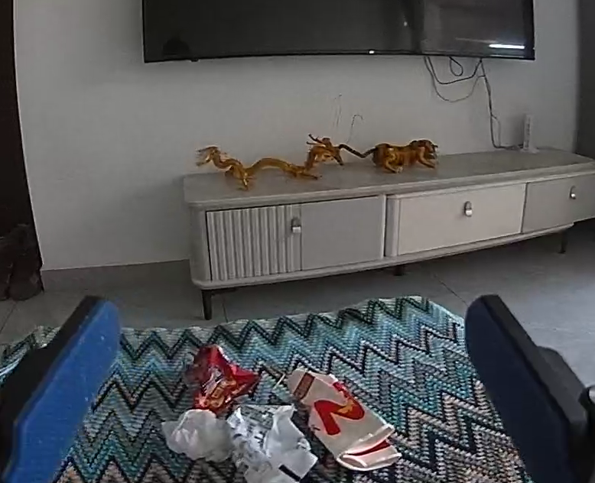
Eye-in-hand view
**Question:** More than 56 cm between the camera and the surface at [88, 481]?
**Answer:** No

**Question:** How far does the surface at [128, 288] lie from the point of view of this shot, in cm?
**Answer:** 164.5 cm

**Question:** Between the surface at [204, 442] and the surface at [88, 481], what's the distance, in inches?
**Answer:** 4.6 in

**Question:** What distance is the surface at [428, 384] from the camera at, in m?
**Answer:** 0.494 m

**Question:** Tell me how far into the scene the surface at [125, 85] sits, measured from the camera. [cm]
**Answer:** 143.5 cm

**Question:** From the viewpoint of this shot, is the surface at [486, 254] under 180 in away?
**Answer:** Yes

